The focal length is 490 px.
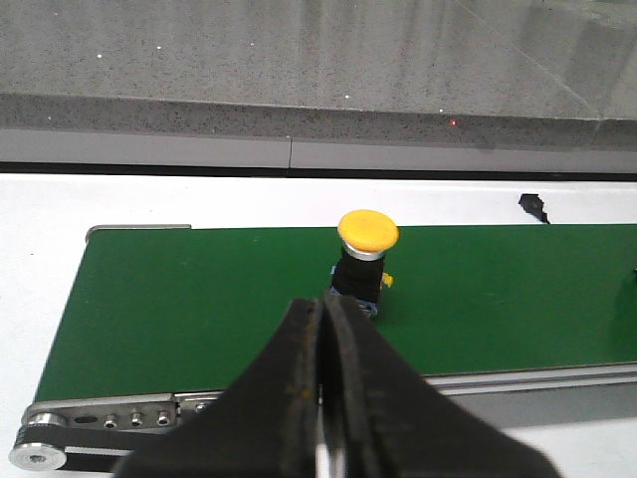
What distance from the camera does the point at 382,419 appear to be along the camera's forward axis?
0.206 ft

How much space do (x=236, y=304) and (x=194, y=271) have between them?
0.150ft

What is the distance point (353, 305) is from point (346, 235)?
203mm

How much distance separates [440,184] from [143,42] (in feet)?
1.411

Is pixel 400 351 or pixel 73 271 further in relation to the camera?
pixel 73 271

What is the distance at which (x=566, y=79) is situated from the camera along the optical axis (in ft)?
2.328

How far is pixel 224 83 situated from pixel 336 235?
267 millimetres

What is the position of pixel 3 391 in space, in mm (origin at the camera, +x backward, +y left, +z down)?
(-351, 224, 123)

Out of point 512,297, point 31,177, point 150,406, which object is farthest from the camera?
point 31,177

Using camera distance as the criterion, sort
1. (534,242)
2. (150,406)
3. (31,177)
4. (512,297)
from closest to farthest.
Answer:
(150,406), (512,297), (534,242), (31,177)

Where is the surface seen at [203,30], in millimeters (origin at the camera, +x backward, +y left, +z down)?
(-715, 168, -273)

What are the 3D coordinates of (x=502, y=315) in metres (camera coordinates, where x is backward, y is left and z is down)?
(-0.361, -0.134, 0.070)

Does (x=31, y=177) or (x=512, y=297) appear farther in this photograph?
(x=31, y=177)

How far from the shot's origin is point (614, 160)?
646 mm

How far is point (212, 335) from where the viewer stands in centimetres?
32.1

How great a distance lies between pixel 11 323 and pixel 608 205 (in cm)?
66.8

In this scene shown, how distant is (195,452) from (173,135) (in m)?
0.539

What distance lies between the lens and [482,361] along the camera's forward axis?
0.326 metres

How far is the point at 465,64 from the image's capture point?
2.358 feet

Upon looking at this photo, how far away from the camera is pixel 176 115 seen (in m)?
0.537

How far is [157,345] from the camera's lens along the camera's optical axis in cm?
31.0

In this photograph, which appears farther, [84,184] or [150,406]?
[84,184]

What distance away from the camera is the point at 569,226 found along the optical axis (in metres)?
0.461
